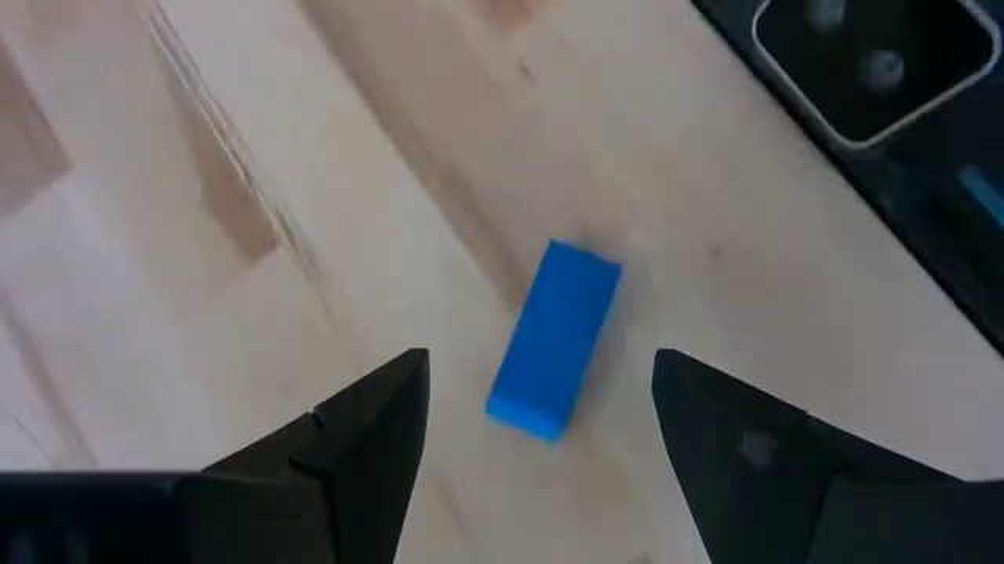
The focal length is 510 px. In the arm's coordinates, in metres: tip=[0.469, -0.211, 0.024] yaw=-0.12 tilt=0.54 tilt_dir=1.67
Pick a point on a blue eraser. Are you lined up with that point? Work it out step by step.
Blue eraser: at (552, 339)
Going straight down, the gripper lands at: (556, 375)
Error right in the picture ~ 0.000 m
Error up in the picture ~ 0.009 m
Picture right, in the arm's axes = (cos(yaw), sin(yaw)) = (cos(-0.12), sin(-0.12)) = (0.993, -0.120)
Picture up, in the arm's axes = (-sin(yaw), cos(yaw)) = (0.120, 0.993)
Move = error right * picture right + error up * picture up = 0.000 * (0.993, -0.120) + 0.009 * (0.120, 0.993) = (0.001, 0.009) m
Goal = tip + move = (0.469, -0.211) + (0.001, 0.009) = (0.470, -0.202) m
Length of the move = sqrt(0.001**2 + 0.009**2) = 0.009 m
Lined up (within 0.02 m)? 0.009 < 0.02, so yes
